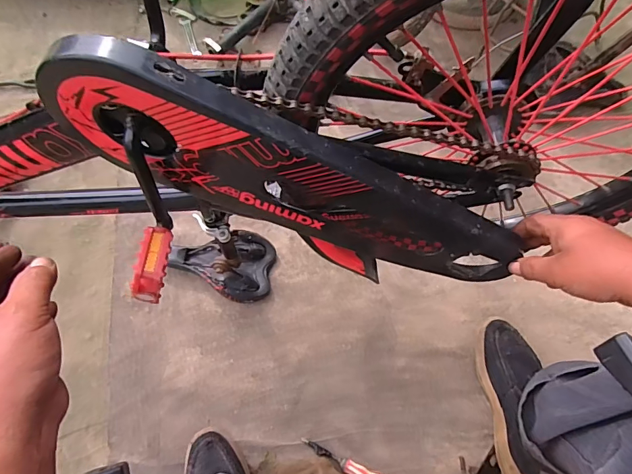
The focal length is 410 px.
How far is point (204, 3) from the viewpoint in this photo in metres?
1.064

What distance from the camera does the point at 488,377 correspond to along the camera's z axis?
717mm

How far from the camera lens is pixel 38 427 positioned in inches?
9.84

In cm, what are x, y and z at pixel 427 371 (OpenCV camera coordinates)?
(20.5, 24.6, 75.1)

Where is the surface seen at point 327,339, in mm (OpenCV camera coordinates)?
(22, 193, 771)

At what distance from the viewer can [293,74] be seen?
13.50 inches

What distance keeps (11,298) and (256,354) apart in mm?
531

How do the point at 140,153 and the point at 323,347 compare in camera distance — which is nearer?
the point at 140,153

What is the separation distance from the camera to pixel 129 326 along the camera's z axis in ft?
2.490

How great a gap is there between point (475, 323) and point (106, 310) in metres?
0.717

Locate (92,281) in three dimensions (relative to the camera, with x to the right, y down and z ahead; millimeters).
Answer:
(-445, 88, 813)

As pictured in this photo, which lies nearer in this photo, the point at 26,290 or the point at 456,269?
the point at 26,290

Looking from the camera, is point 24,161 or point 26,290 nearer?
point 26,290

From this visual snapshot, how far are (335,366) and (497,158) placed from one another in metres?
0.487

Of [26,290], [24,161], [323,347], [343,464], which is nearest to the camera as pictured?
[26,290]

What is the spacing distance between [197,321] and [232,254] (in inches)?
6.30

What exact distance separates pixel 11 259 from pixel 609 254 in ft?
1.575

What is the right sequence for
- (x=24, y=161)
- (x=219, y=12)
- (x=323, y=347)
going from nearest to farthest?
1. (x=24, y=161)
2. (x=323, y=347)
3. (x=219, y=12)

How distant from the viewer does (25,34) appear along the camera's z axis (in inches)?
39.40

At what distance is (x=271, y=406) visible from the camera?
2.372 feet

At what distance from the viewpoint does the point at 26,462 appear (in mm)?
237

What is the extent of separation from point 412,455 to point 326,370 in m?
0.200

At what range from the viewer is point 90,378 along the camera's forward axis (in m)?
0.717
